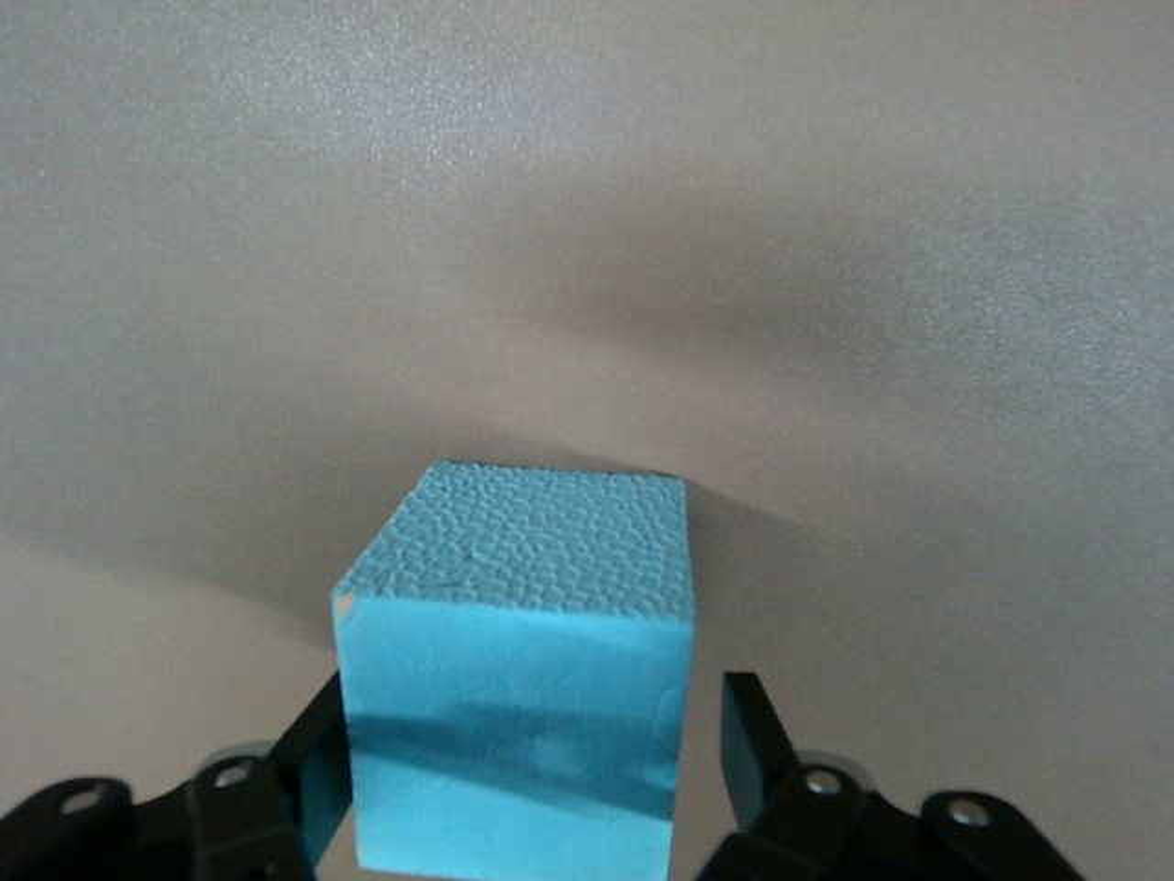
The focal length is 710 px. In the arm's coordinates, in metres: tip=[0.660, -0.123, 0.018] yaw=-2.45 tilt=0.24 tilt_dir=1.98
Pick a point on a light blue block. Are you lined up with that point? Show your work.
Light blue block: at (521, 626)
Spot straight below the gripper: (548, 717)
Gap right in the image ≈ 0.003 m
Gap up in the image ≈ 0.047 m
Image right, in the arm's axes = (cos(yaw), sin(yaw)) = (cos(-2.45), sin(-2.45)) = (-0.770, -0.638)
Image up, in the arm's axes = (-sin(yaw), cos(yaw)) = (0.638, -0.770)
Move = gap right × image right + gap up × image up = 0.003 × (-0.770, -0.638) + 0.047 × (0.638, -0.770) = (0.028, -0.038) m
Goal = tip + move = (0.660, -0.123) + (0.028, -0.038) = (0.688, -0.161) m
Distance to move = √(0.028² + (-0.038)²) = 0.047 m
Lined up (within 0.02 m)? 0.047 ≥ 0.02, so no
